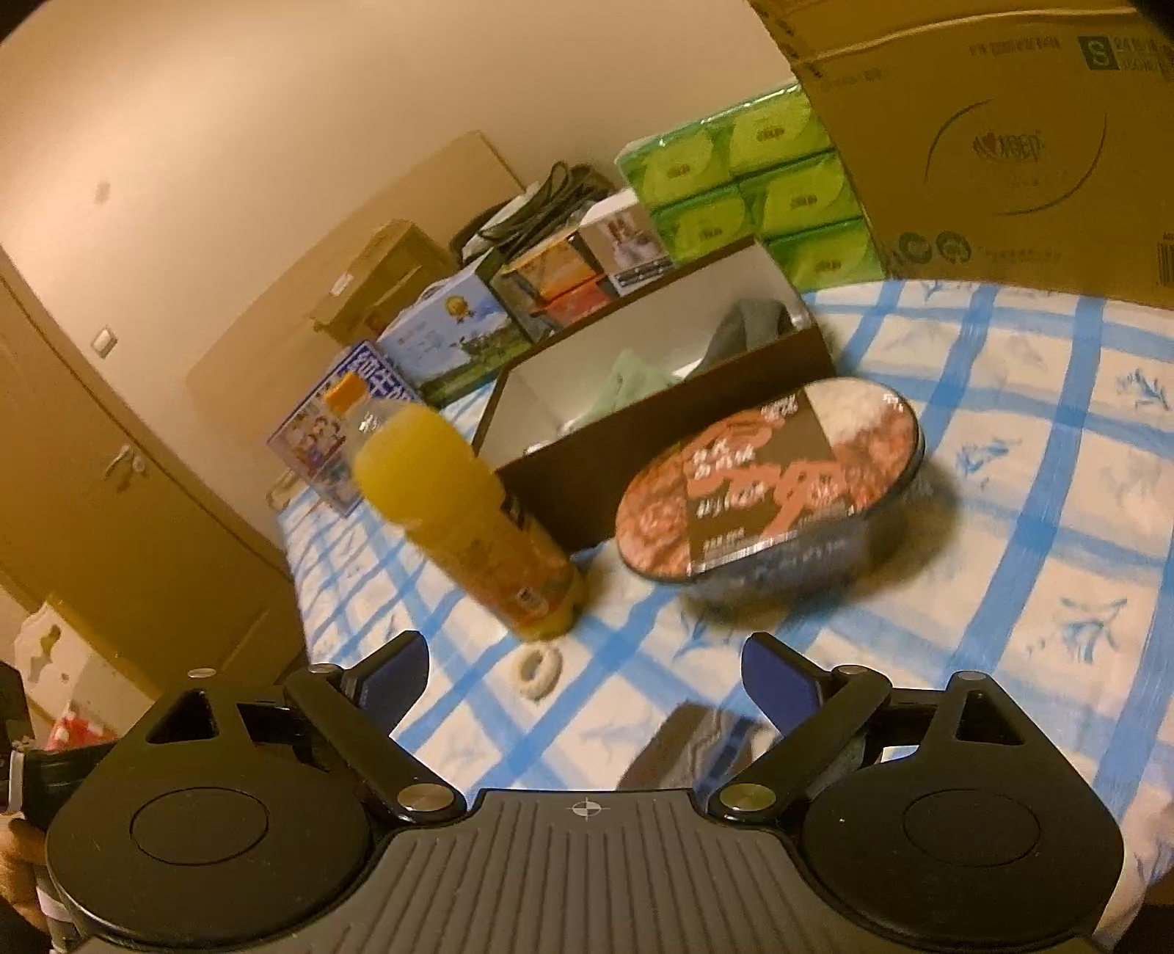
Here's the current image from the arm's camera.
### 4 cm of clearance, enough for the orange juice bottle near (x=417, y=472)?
nope

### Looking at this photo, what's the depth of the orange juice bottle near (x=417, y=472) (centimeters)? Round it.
around 38 cm

